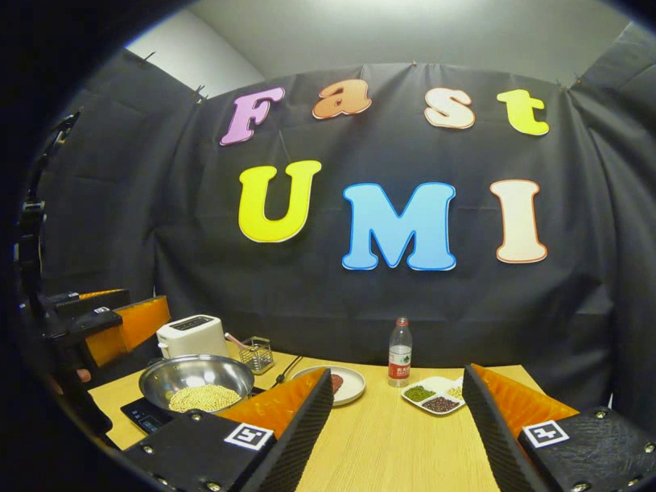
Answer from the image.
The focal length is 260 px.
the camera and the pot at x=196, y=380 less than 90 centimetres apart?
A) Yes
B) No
A)
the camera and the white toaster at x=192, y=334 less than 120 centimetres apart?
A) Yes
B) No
A)
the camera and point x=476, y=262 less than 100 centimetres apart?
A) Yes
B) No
A)
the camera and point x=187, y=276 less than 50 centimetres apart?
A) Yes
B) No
B)
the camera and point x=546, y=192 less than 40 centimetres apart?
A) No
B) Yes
A)
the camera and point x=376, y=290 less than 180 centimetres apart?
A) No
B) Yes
B)
